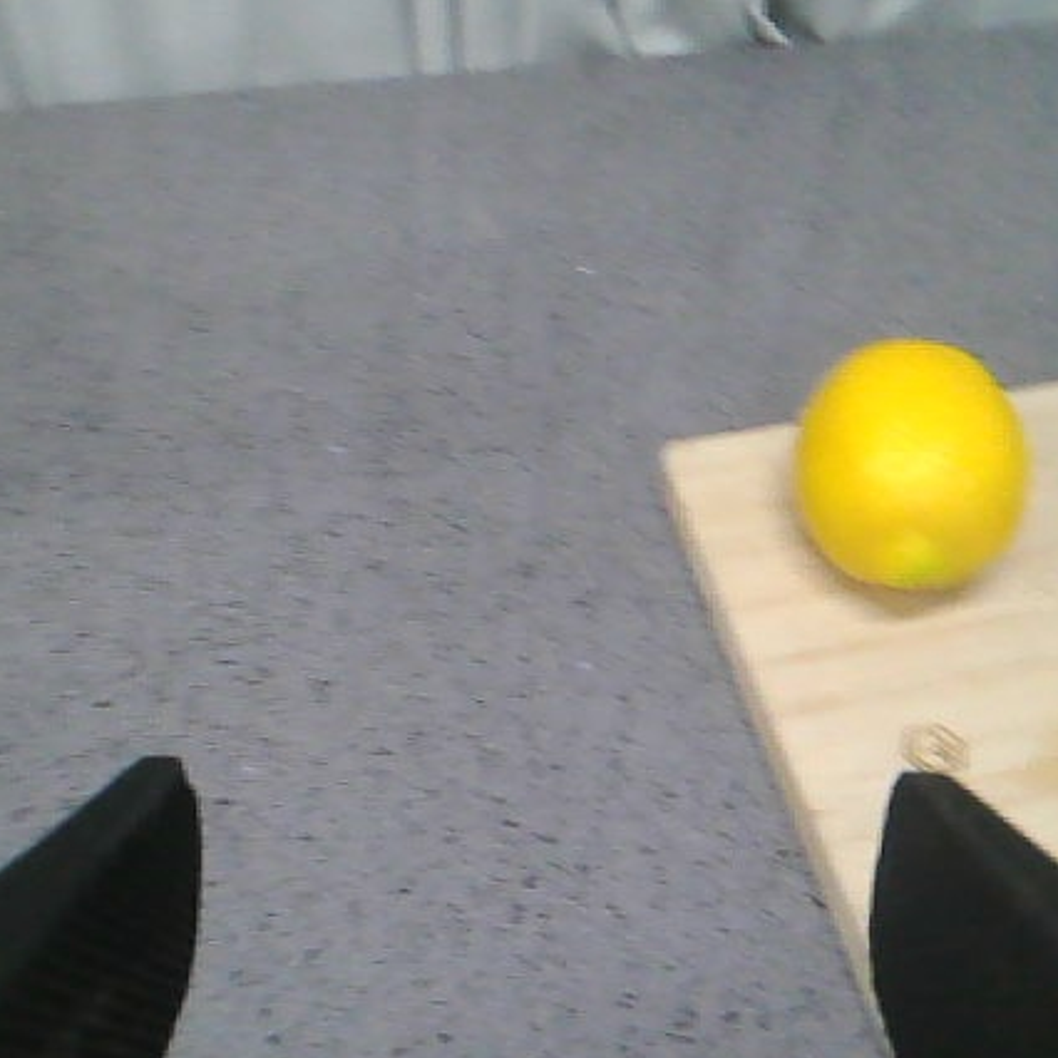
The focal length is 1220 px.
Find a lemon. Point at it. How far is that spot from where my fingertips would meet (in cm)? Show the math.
Where the fingertips would meet: pixel (543, 849), depth ≈ 11.6 cm
Lemon: pixel (912, 465), depth ≈ 34.0 cm
Forward = object depth − fingertip depth = 34.0 − 11.6 = 22.4 cm
Right of the fingertips ≈ 10.2 cm
Down from the fingertips ≈ -4.3 cm
Straight-line distance = √(forward² + right² + down²) = √(22.4² + 10.2² + (-4.3)²) = 25.0 cm
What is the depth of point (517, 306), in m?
0.51
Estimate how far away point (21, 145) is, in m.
0.59
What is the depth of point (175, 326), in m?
0.49
